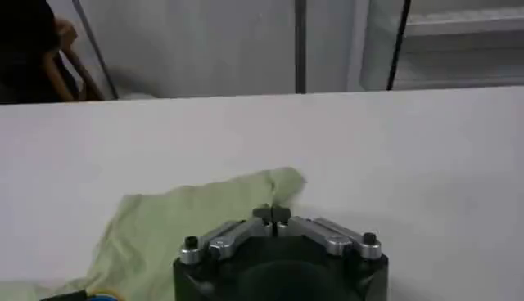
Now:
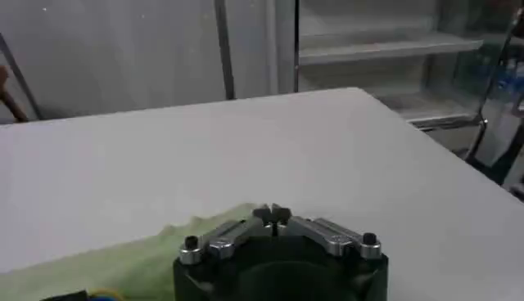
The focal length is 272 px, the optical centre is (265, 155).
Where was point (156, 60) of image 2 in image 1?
[223, 22]
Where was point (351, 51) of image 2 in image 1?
[486, 17]
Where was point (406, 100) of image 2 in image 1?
out of view
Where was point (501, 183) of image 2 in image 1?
out of view
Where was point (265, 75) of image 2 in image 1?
[346, 46]
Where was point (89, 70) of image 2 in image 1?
[154, 32]
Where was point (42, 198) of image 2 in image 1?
out of view
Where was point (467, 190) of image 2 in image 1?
out of view
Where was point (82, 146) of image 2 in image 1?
[86, 157]
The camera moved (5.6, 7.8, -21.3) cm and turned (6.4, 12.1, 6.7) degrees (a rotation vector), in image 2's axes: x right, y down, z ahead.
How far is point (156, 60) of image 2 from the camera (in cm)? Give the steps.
In image 1: (223, 22)
Lens distortion: small
Corrected for the turn = (223, 22) rotated by (-6.4, -12.1, -6.7) degrees = (151, 60)
Shift in x = 151 - 156 = -5 px, too small to triangulate
Depth by eye: about 168.8 cm
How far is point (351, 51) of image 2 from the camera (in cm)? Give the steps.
In image 1: (486, 17)
Lens distortion: small
Corrected for the turn = (486, 17) rotated by (-6.4, -12.1, -6.7) degrees = (384, 50)
Shift in x = 384 - 351 = 33 px
Pixels from centre = 384 - 265 = 119 px
Depth = (focal length * move right - pixels from centre * move ahead) / shift = (272 * 5.6 - 119 * (-21.3)) / 33 = (1523.2 - (-2534.7)) / 33 = 4057.9 / 33 = 123.0 cm
